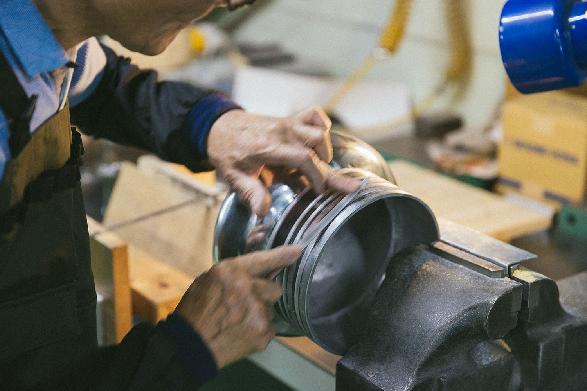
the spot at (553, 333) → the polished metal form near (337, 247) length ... 0.242 m
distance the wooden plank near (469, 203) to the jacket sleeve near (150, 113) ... 0.651 m
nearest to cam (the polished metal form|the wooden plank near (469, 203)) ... the polished metal form
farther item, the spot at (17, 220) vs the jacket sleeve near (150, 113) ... the jacket sleeve near (150, 113)
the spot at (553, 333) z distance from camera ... 0.979 m
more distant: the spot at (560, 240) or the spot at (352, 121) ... the spot at (352, 121)
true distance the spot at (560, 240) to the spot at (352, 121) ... 0.714 m
